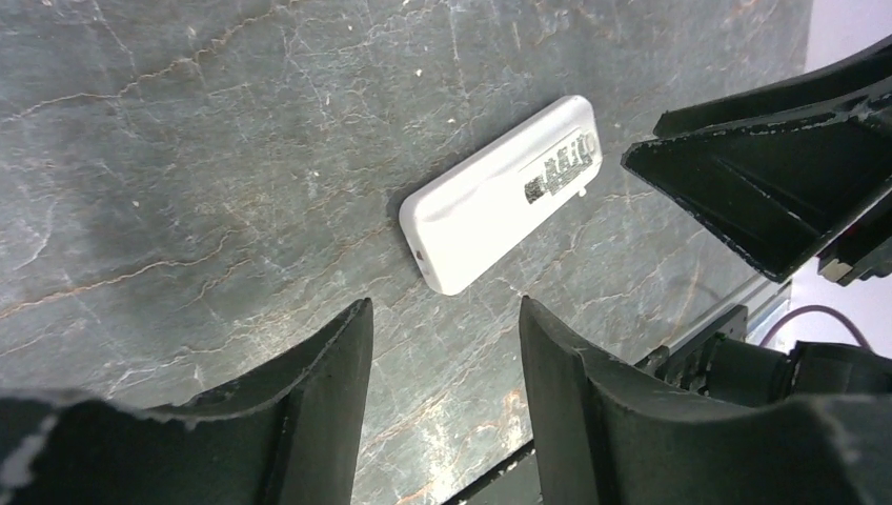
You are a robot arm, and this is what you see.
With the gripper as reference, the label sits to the right.
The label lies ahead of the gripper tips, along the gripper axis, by 10cm.
